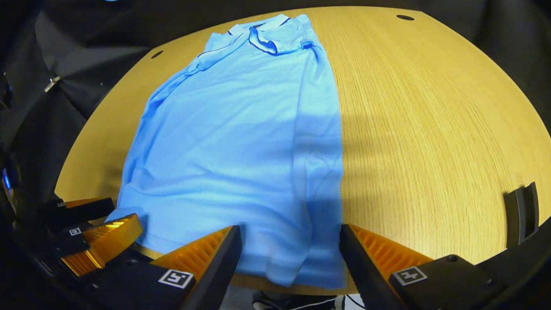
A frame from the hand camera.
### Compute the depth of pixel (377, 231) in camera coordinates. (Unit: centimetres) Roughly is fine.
13 centimetres

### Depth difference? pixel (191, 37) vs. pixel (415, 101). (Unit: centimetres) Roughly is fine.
37 centimetres

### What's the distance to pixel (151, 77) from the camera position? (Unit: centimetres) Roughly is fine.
43 centimetres

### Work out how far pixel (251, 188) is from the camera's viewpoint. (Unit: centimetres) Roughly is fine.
18 centimetres

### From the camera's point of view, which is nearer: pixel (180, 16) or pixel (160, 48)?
Pixel (180, 16)

